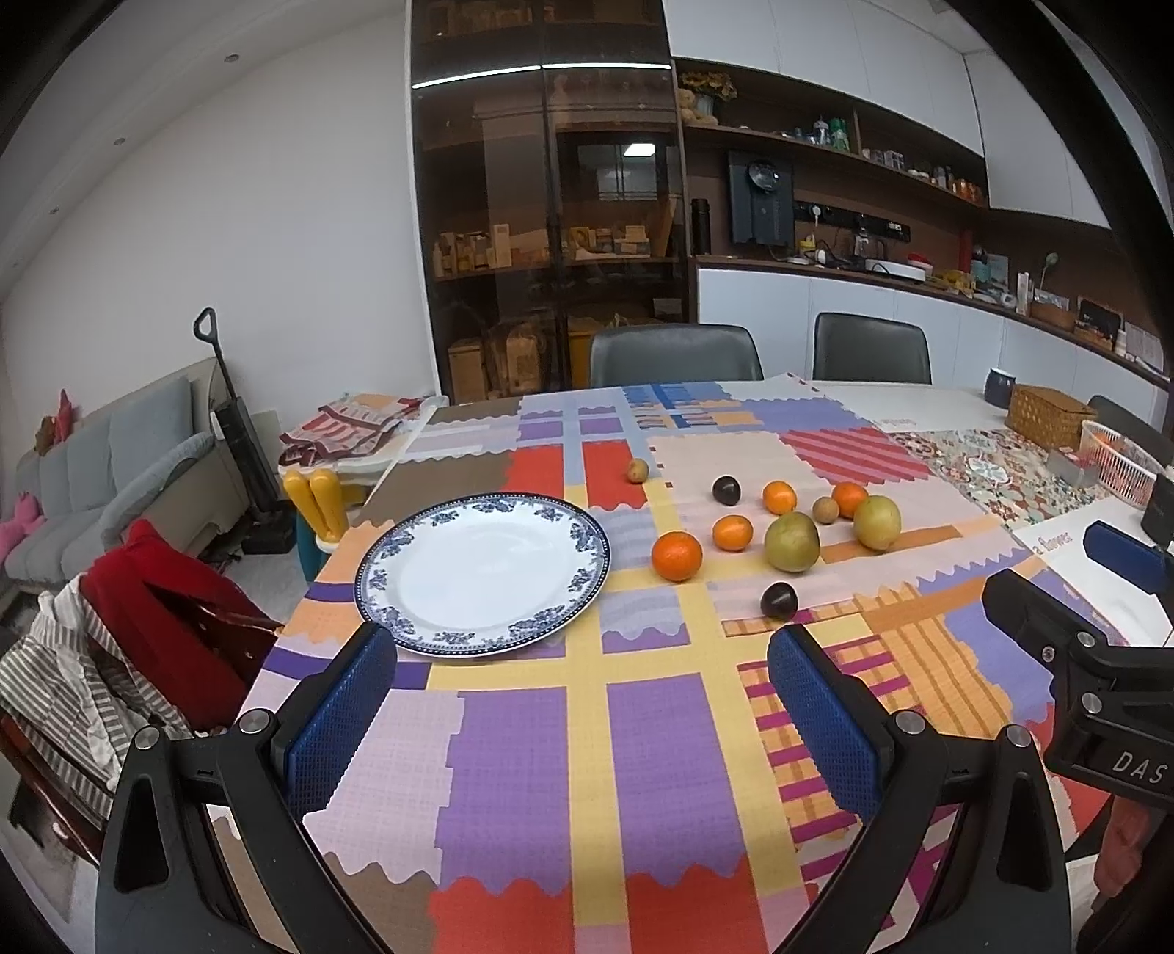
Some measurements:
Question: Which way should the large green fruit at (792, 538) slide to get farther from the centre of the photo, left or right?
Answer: Right.

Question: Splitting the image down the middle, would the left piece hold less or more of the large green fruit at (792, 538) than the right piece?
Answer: Less.

